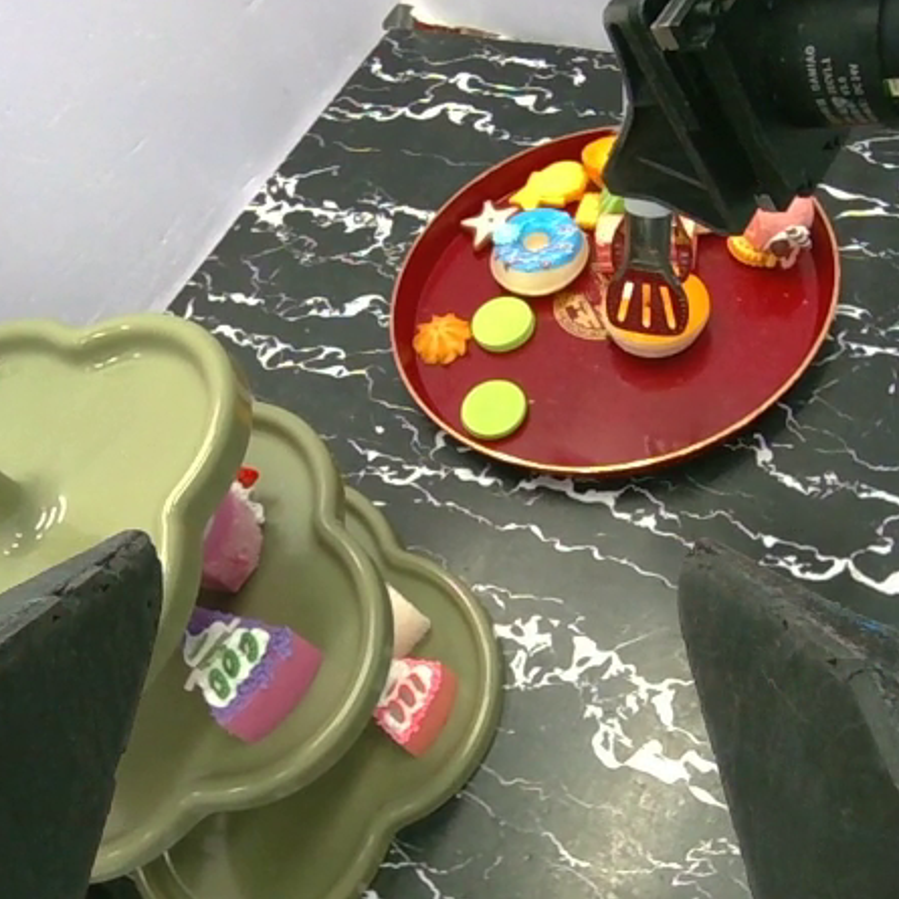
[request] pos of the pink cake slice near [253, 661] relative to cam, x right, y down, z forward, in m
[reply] -0.074, 0.090, 0.366
